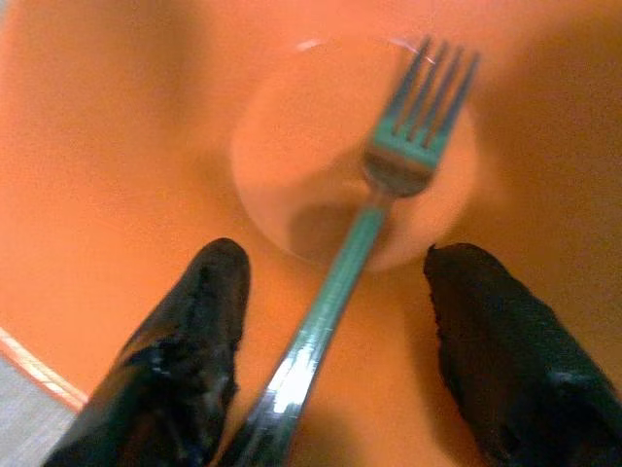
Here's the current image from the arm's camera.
The spot at <415, 77> is how far from the camera?
Its depth is about 13.3 centimeters.
For the spot at <69, 349> and the metal fork seen at <389, 194>, which is farther from the camera?
The metal fork seen at <389, 194>, it's more distant.
Who is nearer to the camera, the spot at <464, 307> or the spot at <460, 99>?
The spot at <464, 307> is closest.
Straight-line distance, the metal fork seen at <389, 194> to the spot at <153, 18>?
~9.0 centimeters
how far away is the spot at <136, 94> from the spot at <464, 307>
Somewhere around 11.0 centimeters.
